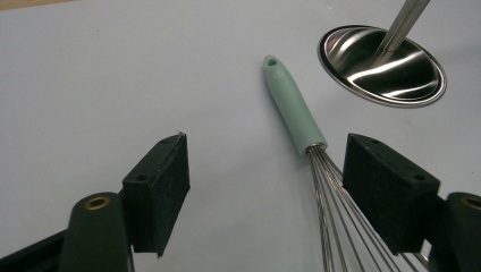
Edge to edge, how wide is the teal handle @ 306,133 (centimeters)? Answer in JSON. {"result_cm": 2.2}
Guess how far the teal handle @ 306,133 is from the lens. Use centimeters. Answer in JSON. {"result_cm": 18.5}
